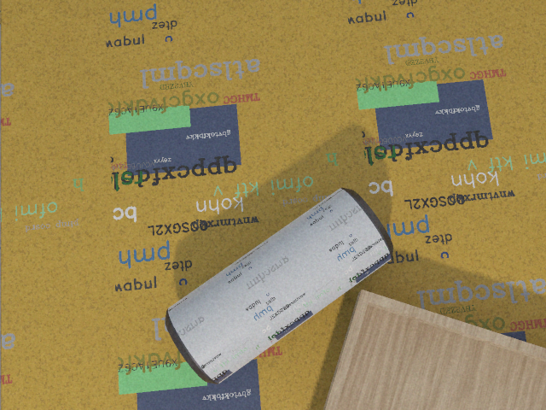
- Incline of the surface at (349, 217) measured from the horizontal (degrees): 12
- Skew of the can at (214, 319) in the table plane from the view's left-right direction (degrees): 35
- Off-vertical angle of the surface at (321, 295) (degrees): 37
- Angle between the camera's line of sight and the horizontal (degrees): 78
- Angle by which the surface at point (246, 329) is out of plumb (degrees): 63
